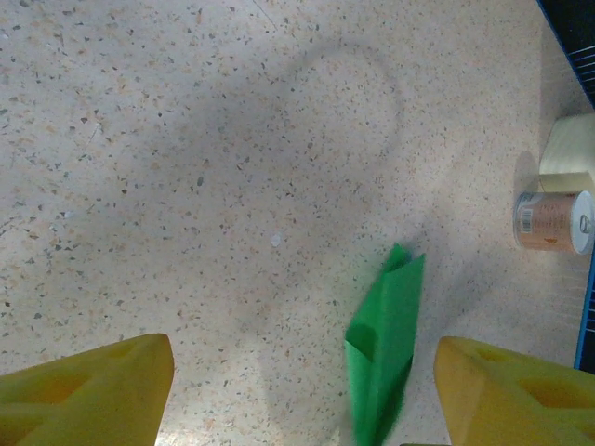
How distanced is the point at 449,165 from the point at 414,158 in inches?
2.30

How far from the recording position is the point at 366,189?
0.956 ft

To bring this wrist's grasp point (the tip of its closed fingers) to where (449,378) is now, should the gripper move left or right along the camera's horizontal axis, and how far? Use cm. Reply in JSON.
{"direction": "right", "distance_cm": 3.5}

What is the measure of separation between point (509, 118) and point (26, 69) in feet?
1.545

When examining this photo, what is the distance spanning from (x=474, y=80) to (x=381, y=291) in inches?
10.08

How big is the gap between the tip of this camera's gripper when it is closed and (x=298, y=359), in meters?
0.176

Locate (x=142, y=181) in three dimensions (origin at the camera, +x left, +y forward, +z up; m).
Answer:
(0.082, 0.191, 0.022)

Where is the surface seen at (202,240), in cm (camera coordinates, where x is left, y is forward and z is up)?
(5.6, 21.2, -1.0)

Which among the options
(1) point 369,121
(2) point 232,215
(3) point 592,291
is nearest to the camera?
(2) point 232,215

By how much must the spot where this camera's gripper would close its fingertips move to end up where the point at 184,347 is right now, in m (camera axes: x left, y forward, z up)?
(0.066, 0.114, -0.037)

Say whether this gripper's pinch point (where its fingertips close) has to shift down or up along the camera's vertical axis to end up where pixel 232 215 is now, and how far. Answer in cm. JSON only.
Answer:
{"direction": "up", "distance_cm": 3.9}

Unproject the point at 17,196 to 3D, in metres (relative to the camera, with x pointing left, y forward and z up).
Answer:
(0.125, 0.160, 0.012)

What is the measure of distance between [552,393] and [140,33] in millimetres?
220

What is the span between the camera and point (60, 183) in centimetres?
16.9

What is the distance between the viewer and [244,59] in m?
0.223

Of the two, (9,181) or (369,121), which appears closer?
(9,181)

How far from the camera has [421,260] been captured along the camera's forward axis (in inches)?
12.92

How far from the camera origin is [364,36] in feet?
0.932

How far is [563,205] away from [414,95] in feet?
0.786

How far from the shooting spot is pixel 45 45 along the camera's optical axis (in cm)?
16.4

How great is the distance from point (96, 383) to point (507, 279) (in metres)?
0.484

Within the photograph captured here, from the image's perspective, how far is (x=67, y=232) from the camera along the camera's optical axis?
0.171 m

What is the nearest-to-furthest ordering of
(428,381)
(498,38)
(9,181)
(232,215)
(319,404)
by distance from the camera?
(9,181), (232,215), (319,404), (428,381), (498,38)

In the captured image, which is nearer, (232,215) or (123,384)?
(123,384)

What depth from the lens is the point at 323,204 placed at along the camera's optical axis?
10.43 inches

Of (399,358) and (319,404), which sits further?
(399,358)

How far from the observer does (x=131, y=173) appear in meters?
0.187
